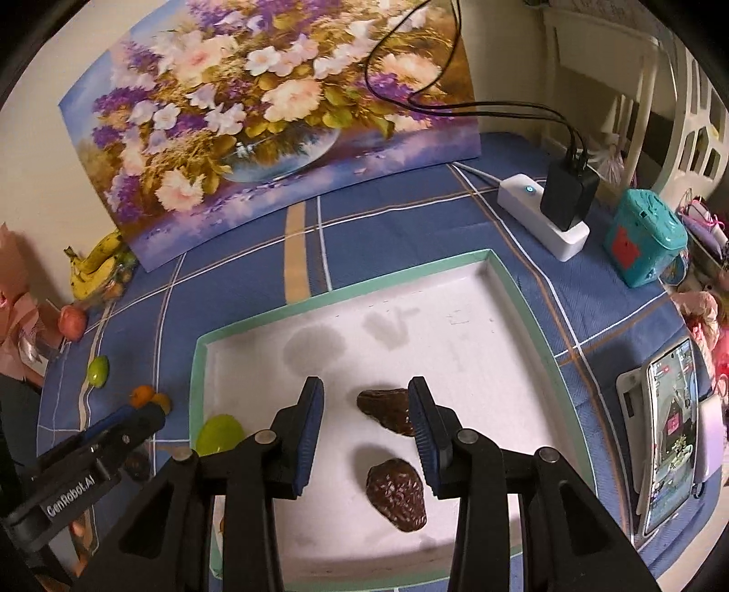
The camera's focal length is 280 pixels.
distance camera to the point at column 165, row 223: 34 cm.
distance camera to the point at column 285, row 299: 27 cm.
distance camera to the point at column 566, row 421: 15 cm.
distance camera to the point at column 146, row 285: 37 cm.
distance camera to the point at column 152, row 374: 27 cm.
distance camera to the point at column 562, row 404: 15 cm.
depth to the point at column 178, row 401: 24 cm.
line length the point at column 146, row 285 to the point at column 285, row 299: 31 cm.
